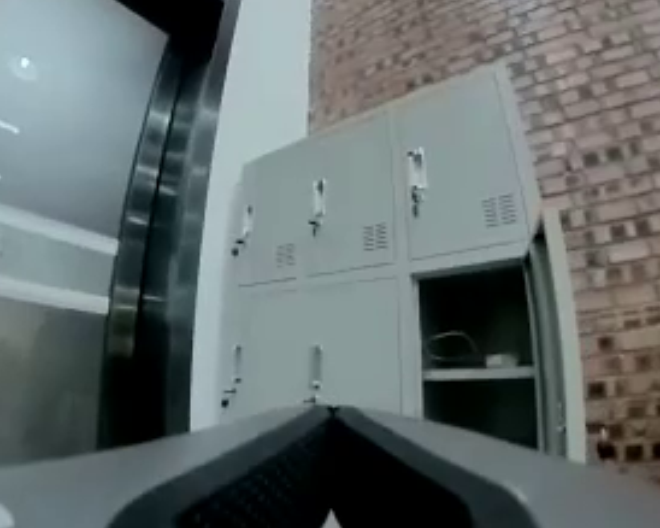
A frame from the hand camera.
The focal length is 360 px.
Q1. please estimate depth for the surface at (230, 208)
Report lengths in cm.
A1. about 120.7 cm

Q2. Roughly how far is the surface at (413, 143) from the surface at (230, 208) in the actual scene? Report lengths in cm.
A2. about 66.5 cm

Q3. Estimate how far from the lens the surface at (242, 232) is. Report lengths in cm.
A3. about 114.2 cm

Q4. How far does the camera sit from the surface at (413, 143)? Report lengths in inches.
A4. about 33.1 in

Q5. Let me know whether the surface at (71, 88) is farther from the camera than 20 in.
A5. yep

